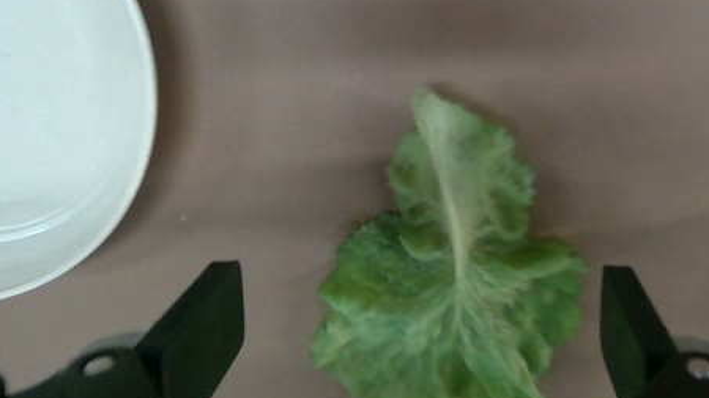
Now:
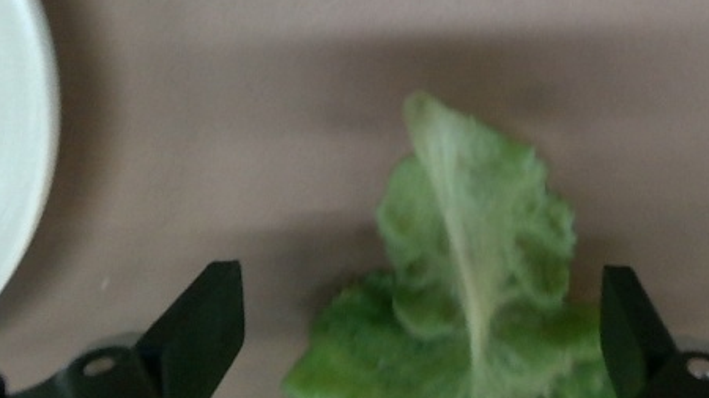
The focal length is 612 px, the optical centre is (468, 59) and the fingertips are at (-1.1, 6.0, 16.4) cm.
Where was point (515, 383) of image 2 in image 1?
[487, 294]
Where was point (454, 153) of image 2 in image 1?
[446, 131]
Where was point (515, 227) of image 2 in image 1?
[490, 183]
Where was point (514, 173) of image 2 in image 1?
[489, 145]
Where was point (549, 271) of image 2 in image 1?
[513, 214]
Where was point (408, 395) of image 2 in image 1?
[410, 301]
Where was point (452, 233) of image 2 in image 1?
[444, 187]
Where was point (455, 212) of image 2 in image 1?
[446, 172]
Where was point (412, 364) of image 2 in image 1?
[412, 279]
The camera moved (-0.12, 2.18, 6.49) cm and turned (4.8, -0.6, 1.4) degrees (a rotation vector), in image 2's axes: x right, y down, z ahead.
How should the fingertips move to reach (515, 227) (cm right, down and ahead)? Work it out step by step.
Same point in image 1: (490, 183)
Lens distortion: small, but there's too little parallax to triangulate reliably
Depth ~ 18.7 cm
Right of the camera = (x - centre x) * depth / focal length = (515 - 468) * 18.7 / 612 = 1.4 cm
Down from the camera = (y - centre y) * depth / focal length = (227 - 59) * 18.7 / 612 = 5.1 cm
From the fingertips = (right, down, depth) - fingertips = (1.4, 5.1, 18.7) - (-1.1, 6.0, 16.4) = (2.5, -0.9, 2.3) cm
Between the fingers? no
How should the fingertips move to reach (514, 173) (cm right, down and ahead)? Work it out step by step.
Same point in image 1: (489, 145)
Lens distortion: small
With the camera's turn undone = (489, 145) rotated by (-4.8, 0.6, -1.4) degrees = (499, 197)
Parallax in y = 197 - 173 = 24 px
Pixels from centre = 197 - 59 = 138 px
Depth = (focal length * move down - pixels from centre * move ahead) / parallax = (612 * 2.18 - 138 * 6.49) / 24 = (1334.16 - 895.62) / 24 = 438.54 / 24 = 18.3 cm
Right of the camera = (x - centre x) * depth / focal length = (514 - 468) * 18.3 / 612 = 1.4 cm
Down from the camera = (y - centre y) * depth / focal length = (173 - 59) * 18.3 / 612 = 3.4 cm
From the fingertips = (right, down, depth) - fingertips = (1.4, 3.4, 18.3) - (-1.1, 6.0, 16.4) = (2.5, -2.6, 1.9) cm
Between the fingers? no
